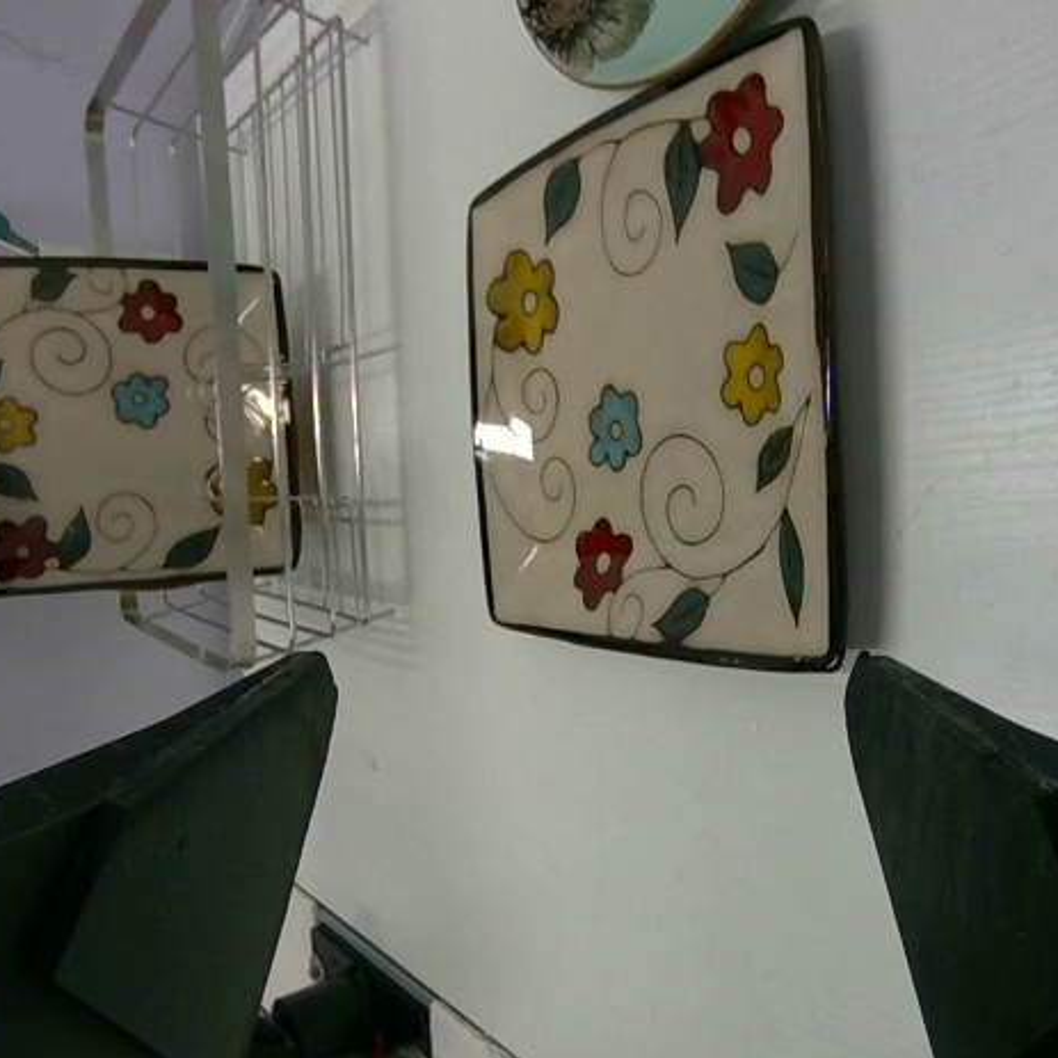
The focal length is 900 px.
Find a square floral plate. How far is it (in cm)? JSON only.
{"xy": [654, 366], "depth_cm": 34.9}
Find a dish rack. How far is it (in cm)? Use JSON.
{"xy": [243, 108], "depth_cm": 72.5}
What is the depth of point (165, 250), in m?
0.812
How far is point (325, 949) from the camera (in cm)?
70.8
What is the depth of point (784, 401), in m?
0.296
